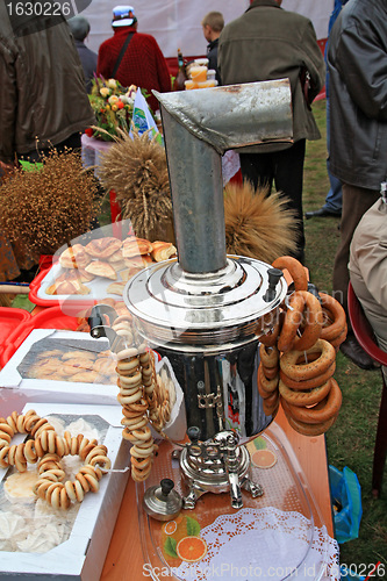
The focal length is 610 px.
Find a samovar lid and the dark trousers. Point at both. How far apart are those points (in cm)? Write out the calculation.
Samovar lid: pixel (202, 302), depth ~ 97.1 cm
Dark trousers: pixel (348, 229), depth ~ 248.5 cm
Offset across the image ~ 66.9 cm
Depth offset = 248.5 - 97.1 = 151.4 cm
Straight-line distance = sqrt(offset across the image**2 + depth offset**2) = sqrt(66.9**2 + 151.4**2) = 165.5 cm
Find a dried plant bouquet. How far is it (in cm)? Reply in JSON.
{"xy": [140, 184], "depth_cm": 172.8}
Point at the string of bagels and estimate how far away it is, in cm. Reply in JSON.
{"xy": [303, 357], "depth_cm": 99.5}
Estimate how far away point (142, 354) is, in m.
1.02
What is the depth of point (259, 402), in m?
1.04
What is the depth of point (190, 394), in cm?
99.8
